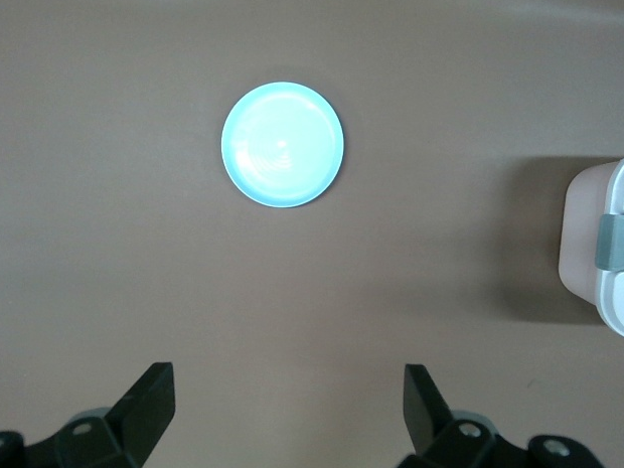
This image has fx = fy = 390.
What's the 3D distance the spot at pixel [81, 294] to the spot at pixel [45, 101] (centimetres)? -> approx. 31.8 cm
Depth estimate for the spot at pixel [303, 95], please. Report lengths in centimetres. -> approx. 58.3 cm
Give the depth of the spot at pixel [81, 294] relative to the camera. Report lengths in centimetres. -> approx. 65.4 cm
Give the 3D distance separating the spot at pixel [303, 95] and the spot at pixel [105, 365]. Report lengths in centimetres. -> approx. 56.0 cm
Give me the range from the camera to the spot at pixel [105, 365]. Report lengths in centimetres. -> approx. 66.6 cm
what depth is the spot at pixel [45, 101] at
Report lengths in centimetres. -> approx. 62.1 cm
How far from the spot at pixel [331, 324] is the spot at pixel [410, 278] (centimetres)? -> approx. 14.6 cm
